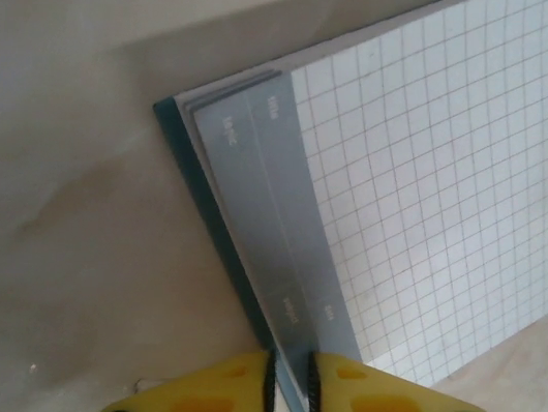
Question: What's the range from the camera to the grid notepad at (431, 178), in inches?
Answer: 3.8 in

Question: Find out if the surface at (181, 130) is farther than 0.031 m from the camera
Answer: yes

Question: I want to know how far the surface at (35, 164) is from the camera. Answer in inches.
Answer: 2.8 in

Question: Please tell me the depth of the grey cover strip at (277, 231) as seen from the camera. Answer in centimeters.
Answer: 8.7 cm

